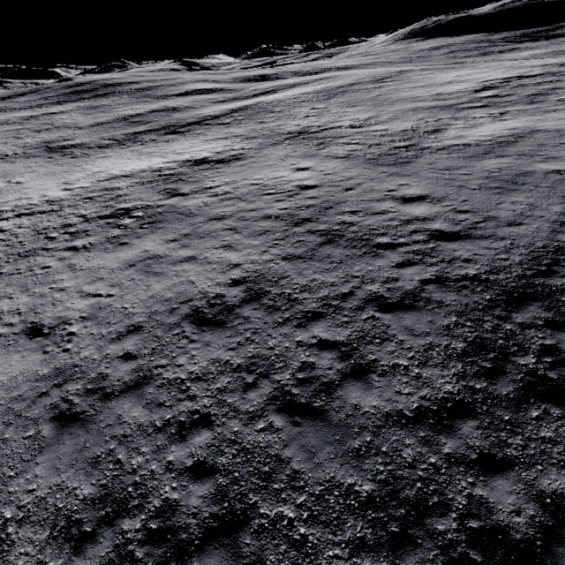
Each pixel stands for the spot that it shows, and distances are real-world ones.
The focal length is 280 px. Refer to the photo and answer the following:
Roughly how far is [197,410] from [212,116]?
4157cm

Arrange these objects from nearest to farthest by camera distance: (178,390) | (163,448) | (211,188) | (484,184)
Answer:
(163,448)
(178,390)
(484,184)
(211,188)

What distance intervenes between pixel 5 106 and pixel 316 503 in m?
113

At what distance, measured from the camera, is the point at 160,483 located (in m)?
5.93

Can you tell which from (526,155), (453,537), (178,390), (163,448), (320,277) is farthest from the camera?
(526,155)

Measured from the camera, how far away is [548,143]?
14227mm

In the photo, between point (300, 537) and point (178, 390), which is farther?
point (178, 390)

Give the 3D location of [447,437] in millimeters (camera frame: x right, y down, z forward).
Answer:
(3404, 3203, 5840)

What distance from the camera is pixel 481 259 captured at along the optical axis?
920cm

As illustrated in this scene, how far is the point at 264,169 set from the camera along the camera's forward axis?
19.4m

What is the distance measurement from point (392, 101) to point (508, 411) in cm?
3079

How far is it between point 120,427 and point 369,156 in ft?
59.2

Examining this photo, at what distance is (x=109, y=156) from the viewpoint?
30.0 m

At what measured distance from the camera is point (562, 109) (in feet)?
58.7

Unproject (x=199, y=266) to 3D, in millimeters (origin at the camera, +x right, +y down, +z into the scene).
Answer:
(-3380, -662, 11445)

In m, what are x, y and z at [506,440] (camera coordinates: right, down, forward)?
(4.48, 3.17, 5.66)

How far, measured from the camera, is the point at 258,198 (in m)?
15.8

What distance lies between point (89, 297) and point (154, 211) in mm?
7505

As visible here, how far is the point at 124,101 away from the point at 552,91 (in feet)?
247

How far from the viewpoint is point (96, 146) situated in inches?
1353

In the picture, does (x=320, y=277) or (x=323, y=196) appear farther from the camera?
(x=323, y=196)

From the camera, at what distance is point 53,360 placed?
28.3 feet

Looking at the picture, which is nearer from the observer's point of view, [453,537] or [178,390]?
[453,537]
